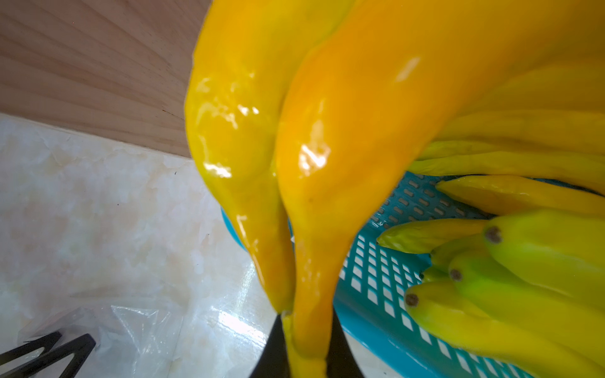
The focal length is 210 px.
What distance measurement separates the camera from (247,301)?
226mm

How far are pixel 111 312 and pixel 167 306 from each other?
0.251 feet

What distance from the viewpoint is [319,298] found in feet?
0.21

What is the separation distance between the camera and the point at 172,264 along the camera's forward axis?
0.801ft

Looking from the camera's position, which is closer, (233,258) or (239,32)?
(239,32)

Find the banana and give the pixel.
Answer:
[327,164]

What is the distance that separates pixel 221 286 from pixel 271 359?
198mm

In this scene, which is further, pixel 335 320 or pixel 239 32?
pixel 335 320

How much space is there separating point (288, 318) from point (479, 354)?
4.07 inches

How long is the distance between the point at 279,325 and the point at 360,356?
182 millimetres

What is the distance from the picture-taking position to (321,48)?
1.94 inches

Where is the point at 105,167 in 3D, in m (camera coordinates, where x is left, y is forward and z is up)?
(0.253, 0.270, 0.019)

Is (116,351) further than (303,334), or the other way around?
(116,351)

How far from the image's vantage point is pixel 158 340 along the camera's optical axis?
23.9 cm

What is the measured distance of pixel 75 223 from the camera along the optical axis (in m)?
0.27

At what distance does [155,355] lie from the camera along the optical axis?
0.782 ft

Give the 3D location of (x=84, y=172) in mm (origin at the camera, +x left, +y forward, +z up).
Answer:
(285, 275, 13)

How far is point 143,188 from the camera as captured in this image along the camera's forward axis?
25.8 cm
